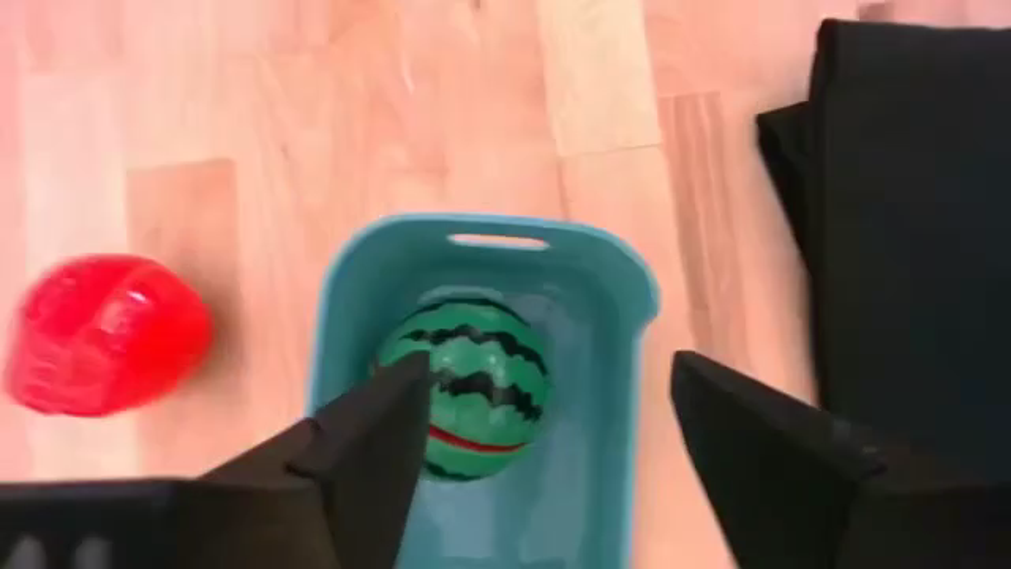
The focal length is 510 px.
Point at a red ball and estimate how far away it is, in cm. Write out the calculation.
Pixel: (105, 331)
Edges: (110, 255), (110, 414)
Apparent span = 414 - 255 = 159 px
Real span ≈ 5.4 cm
Distance = focal length · real span / apparent span = 510 · 5.4 / 159 = 17.3 cm
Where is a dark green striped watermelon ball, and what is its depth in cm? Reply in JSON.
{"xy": [460, 388], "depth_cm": 15.4}
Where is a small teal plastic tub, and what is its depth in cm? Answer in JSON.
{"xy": [608, 277], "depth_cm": 17.3}
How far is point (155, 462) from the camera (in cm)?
20.7
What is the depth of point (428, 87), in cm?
22.1
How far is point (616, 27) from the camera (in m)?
0.222
